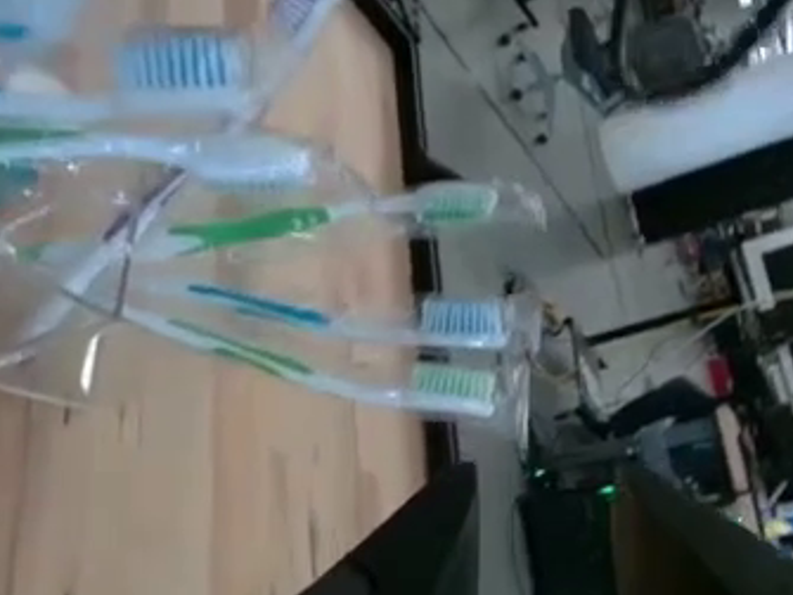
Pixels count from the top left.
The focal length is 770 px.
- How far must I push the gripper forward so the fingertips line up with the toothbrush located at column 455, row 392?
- The toothbrush located at column 455, row 392 is 14.5 centimetres ahead.
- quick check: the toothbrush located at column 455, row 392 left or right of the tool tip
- Easy: left.
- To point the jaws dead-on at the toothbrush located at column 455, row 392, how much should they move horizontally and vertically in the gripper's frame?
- It's 1.7 centimetres left and 4.5 centimetres down.
